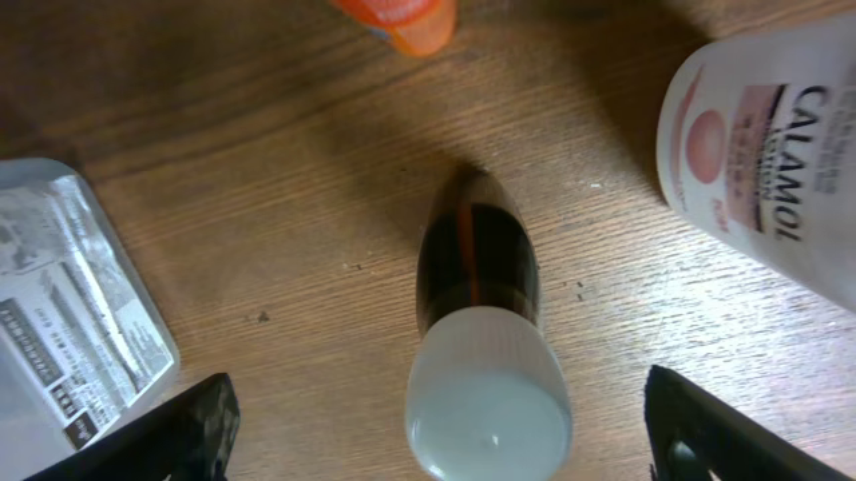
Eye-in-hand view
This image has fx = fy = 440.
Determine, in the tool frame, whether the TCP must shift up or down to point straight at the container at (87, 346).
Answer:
down
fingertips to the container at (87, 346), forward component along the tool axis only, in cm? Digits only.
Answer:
5.2
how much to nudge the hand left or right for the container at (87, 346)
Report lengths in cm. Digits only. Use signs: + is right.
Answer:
-12.2
